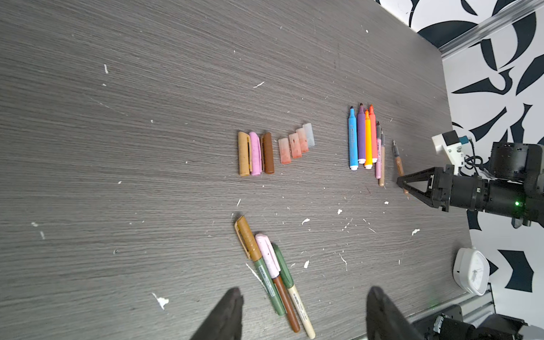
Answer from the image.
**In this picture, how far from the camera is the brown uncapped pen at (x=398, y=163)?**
52.4 centimetres

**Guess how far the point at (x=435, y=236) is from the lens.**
54.8 centimetres

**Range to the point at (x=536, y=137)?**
56.5 centimetres

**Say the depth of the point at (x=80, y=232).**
26.0 centimetres

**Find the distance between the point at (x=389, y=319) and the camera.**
7.0 centimetres

